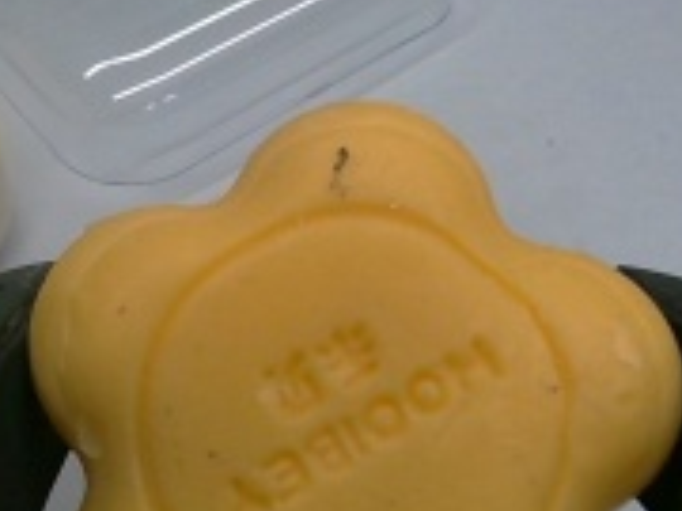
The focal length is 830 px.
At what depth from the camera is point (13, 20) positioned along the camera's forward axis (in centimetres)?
22.5

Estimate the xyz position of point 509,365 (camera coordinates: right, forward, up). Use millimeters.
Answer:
(14, 69, -9)

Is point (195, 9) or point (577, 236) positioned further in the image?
point (195, 9)

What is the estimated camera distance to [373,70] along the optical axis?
22.8 centimetres

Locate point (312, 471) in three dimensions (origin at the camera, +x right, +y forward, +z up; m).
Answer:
(-0.002, 0.066, -0.018)

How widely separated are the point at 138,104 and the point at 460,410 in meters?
0.17

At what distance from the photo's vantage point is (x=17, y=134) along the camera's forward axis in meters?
0.20

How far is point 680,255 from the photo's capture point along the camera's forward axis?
20.2cm

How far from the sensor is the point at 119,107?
0.21 meters

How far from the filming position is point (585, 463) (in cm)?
7.0

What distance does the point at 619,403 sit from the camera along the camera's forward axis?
72mm

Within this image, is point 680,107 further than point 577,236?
Yes

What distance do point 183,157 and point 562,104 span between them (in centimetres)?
10.2

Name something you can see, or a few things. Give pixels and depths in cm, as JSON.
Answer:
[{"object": "flower-shaped orange soap", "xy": [358, 425], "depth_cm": 6.7}]

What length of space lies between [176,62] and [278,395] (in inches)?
6.81

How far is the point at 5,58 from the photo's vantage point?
216 millimetres

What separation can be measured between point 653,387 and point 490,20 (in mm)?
189

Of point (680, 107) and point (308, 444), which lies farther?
point (680, 107)
